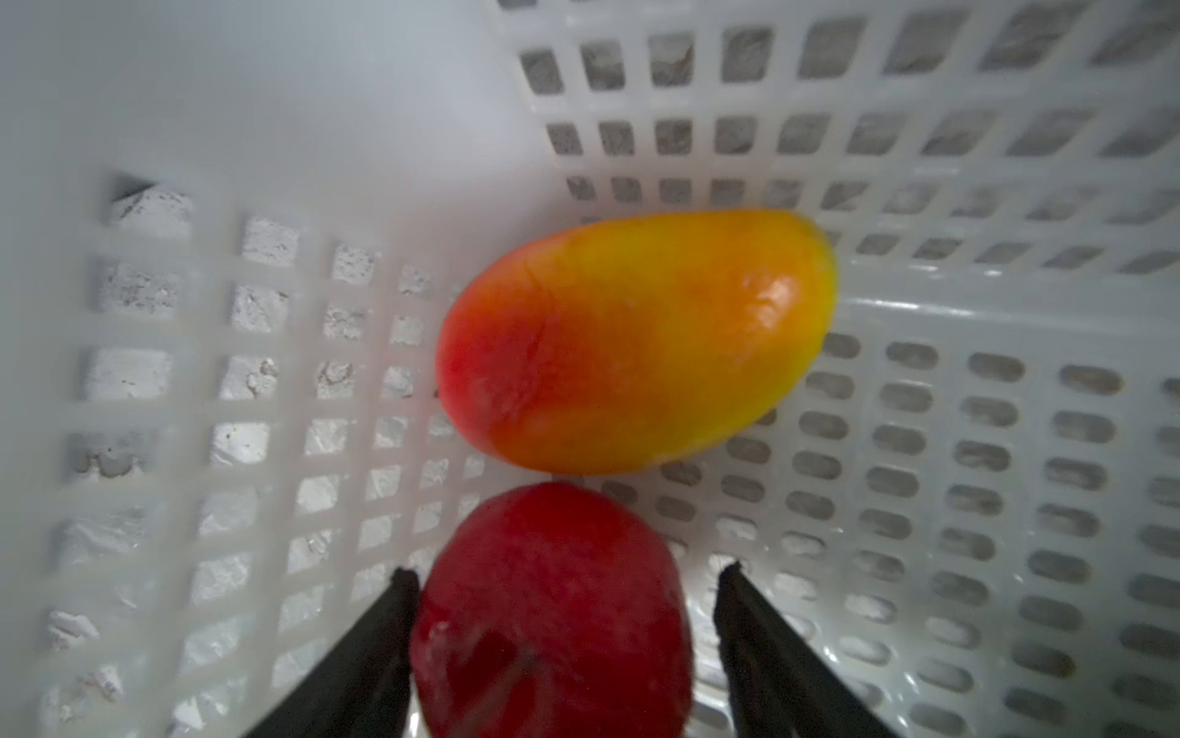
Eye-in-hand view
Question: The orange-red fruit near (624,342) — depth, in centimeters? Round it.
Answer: 7 centimeters

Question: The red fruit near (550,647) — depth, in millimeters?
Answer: 65 millimeters

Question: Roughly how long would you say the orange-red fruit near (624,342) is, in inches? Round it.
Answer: 3 inches

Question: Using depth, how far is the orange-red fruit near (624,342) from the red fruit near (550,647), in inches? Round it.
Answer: 2 inches

